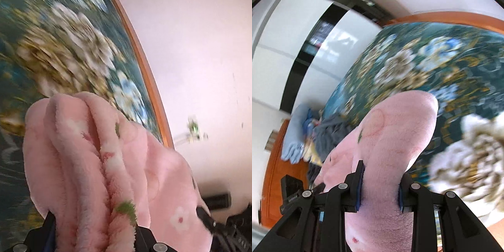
Prompt: How far apart are the spot at pixel (x=246, y=175) and the folded pink fleece garment at (x=100, y=179) in real space, point to point? (in cm) Reply in plain English.
Response: Around 209.9 cm, point to point.

Prompt: Can you tell if the folded pink fleece garment at (x=100, y=179) is more than 5 cm away from the camera? Return a boolean.
Response: True

Prompt: Is the spot at pixel (x=68, y=41) nearer the camera than the spot at pixel (x=190, y=156) is? Return a boolean.
Response: True

Prompt: Guess how far the spot at pixel (x=70, y=248) is from the lens. (in cm) Reply in plain English.
Response: About 7.6 cm.

Prompt: How far from the camera would you say the spot at pixel (x=46, y=10) is? (in cm) Reply in plain English.
Response: The camera is 42.6 cm from the spot at pixel (x=46, y=10).

Prompt: Range to the spot at pixel (x=229, y=62)? (in cm) Reply in plain English.
Response: 157.0 cm or so.

Prompt: How much distance separates the camera from the spot at pixel (x=246, y=175)? (in cm) Reply in plain English.
Response: It's about 168.0 cm away.

Prompt: camera to the spot at pixel (x=182, y=139) distance pls
(in cm) Reply in plain English.
Response: Roughly 187.9 cm.

